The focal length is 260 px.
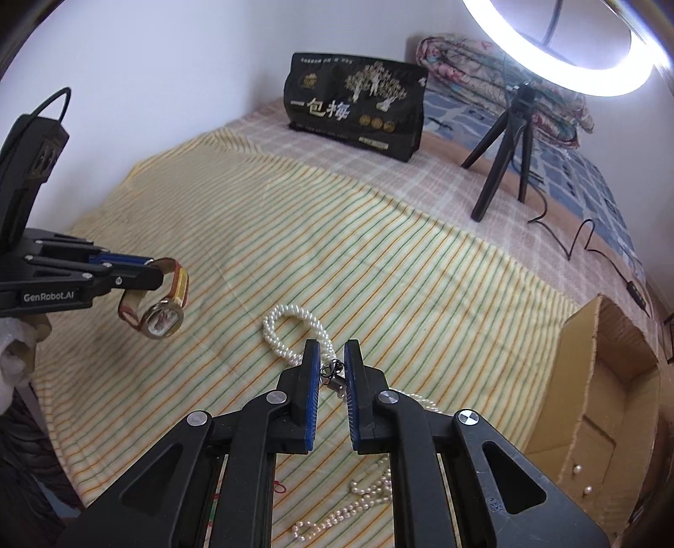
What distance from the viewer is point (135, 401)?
15.0 cm

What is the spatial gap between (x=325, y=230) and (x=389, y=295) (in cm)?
9.1

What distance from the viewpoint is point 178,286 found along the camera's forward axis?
14.8 cm

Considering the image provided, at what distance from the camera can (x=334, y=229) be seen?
253mm

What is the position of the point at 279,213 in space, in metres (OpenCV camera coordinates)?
(-0.056, -0.072, 0.266)

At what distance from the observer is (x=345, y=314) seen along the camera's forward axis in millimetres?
202

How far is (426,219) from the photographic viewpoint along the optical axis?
26.8cm

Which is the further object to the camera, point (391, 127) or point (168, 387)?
point (391, 127)

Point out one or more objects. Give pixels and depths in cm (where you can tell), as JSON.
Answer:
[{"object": "thinner pearl strand", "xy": [349, 506]}, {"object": "cardboard box", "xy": [606, 379]}, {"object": "small black tripod", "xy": [505, 139], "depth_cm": 23.1}, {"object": "thick pearl rope", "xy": [286, 332]}, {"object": "black bag", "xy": [357, 109], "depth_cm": 32.7}, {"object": "ring light", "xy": [560, 45]}]

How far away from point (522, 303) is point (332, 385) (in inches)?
8.15

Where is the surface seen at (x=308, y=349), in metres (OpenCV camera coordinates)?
(-0.010, 0.030, 0.110)

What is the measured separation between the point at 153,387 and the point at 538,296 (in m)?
0.37

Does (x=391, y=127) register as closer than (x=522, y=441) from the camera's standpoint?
No

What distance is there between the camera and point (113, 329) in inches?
7.15

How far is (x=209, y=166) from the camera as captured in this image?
32.1cm

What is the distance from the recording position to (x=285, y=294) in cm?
21.0

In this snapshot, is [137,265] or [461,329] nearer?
[137,265]

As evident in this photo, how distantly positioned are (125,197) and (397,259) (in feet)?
1.31
